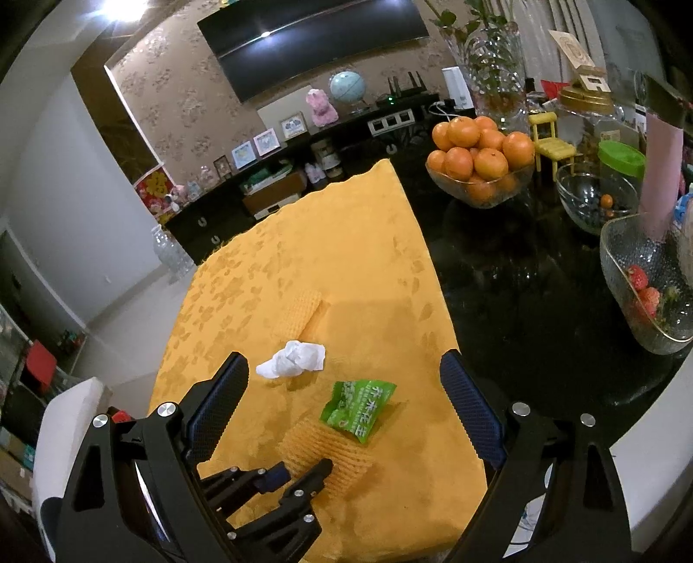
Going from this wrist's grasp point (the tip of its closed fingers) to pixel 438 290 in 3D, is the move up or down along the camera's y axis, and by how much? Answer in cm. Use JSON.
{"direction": "up", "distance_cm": 3.0}

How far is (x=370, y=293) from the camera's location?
1.096ft

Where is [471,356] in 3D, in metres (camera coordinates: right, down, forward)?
(0.121, 0.069, 0.229)

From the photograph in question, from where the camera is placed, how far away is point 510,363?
0.675 feet

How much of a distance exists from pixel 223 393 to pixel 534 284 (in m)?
0.308

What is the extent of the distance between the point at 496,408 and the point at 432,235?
334mm

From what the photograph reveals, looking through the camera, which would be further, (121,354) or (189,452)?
(121,354)

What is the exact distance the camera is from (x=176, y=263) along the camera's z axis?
5.736 feet

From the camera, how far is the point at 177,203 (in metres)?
1.374

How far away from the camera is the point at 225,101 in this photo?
129.6 cm

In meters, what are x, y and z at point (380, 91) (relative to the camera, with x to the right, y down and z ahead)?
(0.228, -1.236, 1.376)

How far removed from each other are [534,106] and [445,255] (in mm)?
453

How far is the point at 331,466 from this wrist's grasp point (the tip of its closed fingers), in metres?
0.131

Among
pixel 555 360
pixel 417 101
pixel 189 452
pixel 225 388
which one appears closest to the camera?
pixel 189 452

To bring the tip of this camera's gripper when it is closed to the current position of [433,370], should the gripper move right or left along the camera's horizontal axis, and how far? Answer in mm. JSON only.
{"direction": "right", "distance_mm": 80}

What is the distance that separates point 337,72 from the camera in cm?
127.4

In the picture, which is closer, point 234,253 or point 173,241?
point 234,253

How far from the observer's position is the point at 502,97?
0.316 m

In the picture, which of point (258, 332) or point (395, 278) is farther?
point (258, 332)

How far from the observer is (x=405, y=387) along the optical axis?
0.229m

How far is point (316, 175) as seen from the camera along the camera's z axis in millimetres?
1502

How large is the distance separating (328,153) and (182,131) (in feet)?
3.522

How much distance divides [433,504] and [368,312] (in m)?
0.221

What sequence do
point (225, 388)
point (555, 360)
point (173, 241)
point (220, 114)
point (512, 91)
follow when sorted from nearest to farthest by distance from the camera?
point (225, 388)
point (555, 360)
point (512, 91)
point (220, 114)
point (173, 241)

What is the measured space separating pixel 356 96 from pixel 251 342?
133.8 cm

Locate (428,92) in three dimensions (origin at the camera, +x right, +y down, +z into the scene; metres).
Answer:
(0.454, -1.045, 1.122)

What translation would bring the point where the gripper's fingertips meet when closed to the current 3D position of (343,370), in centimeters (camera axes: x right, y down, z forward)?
(-0.3, 5.4, 14.2)
